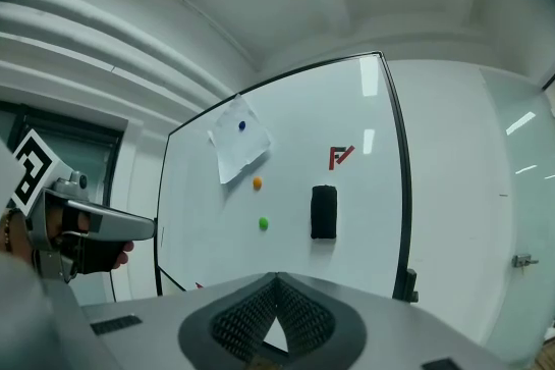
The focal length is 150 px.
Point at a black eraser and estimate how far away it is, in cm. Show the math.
Location: (325, 195)
Opposite edges: (323, 186), (323, 238)
Size in the image = 238 − 186 = 52 px
True size ≈ 11.0 cm
Distance from the camera = focal length × true size ÷ size in the image = 150 × 11.0 ÷ 52 = 31.7 cm
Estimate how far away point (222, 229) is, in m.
0.508
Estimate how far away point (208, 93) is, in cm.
98.9
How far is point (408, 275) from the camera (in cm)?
23.1
